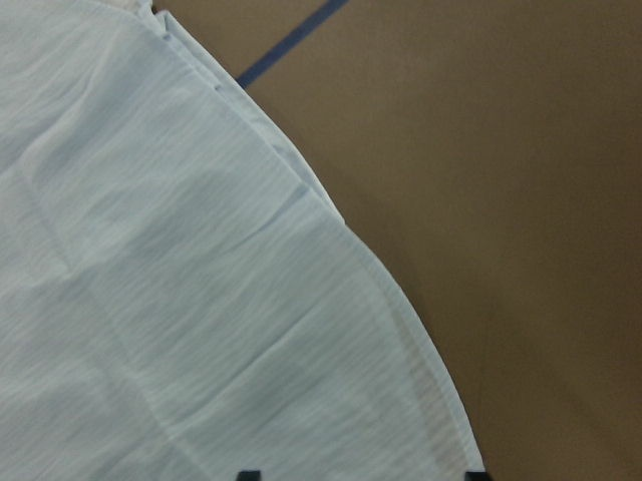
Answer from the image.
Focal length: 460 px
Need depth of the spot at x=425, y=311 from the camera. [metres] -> 0.245 metres.
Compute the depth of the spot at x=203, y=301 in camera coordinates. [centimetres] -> 27.8 centimetres.
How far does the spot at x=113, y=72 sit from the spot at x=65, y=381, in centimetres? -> 21.1 centimetres.
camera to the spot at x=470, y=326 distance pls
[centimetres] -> 23.8 centimetres.
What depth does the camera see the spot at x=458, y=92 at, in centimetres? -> 25.8 centimetres.
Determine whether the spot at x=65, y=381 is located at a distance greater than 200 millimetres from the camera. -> Yes.
